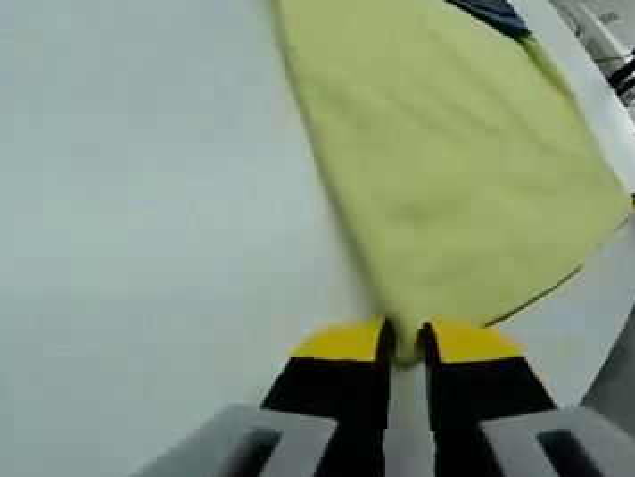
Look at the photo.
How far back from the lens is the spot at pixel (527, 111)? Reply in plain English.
The depth is 26.1 cm.
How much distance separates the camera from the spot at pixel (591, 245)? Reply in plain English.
It's 23.1 cm away.
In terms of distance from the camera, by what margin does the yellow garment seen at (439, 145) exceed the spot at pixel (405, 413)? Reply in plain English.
The yellow garment seen at (439, 145) is 5.7 cm farther back.
